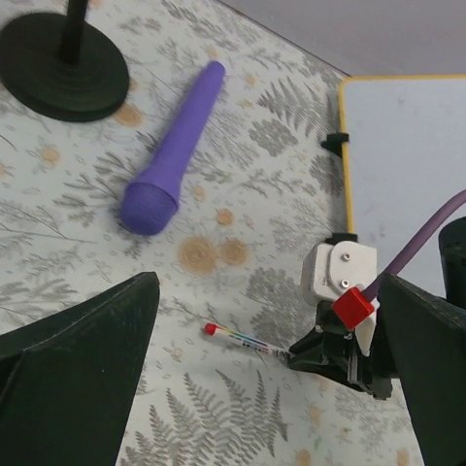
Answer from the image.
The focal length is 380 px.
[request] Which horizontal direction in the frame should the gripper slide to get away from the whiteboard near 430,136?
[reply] Left.
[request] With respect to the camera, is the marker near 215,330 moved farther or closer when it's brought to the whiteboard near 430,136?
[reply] Farther.
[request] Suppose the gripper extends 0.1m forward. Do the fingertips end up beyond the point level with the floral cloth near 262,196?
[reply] Nope.
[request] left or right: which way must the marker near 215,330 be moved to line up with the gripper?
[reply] Right.
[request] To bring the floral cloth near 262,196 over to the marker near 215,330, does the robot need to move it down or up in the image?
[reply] Down.
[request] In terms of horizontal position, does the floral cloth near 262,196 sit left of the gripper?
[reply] Yep.
